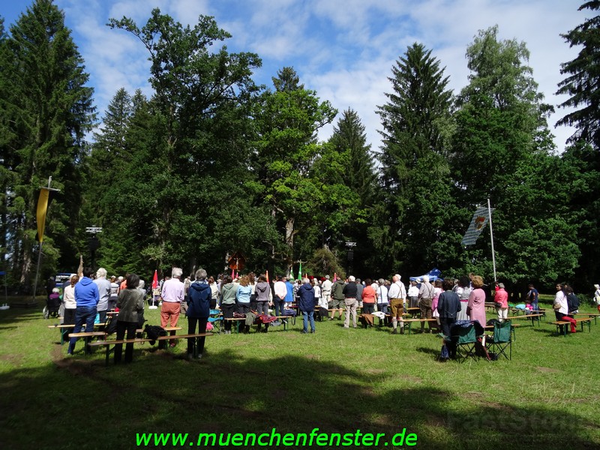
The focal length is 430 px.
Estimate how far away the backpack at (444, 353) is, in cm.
864.1
